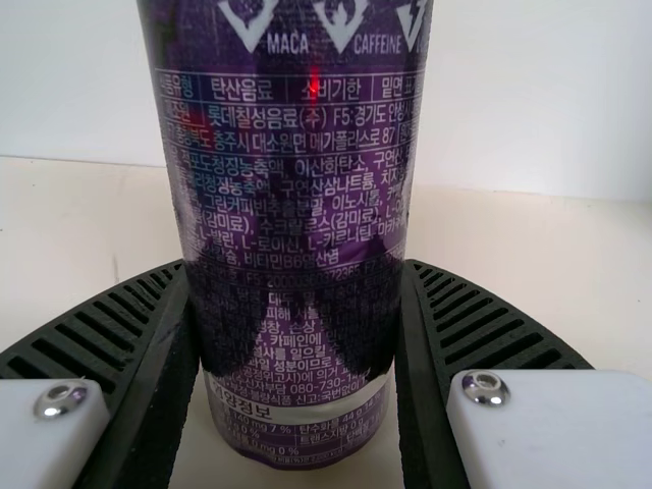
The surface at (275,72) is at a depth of 0.064 meters.
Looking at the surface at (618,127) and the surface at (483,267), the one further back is the surface at (618,127).
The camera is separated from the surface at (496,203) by 0.261 meters.
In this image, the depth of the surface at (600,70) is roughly 0.237 meters.
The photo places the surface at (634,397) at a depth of 0.061 meters.
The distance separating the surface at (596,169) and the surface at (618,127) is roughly 0.030 meters.
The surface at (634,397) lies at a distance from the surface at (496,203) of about 0.215 meters.
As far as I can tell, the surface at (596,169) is 0.278 meters from the camera.
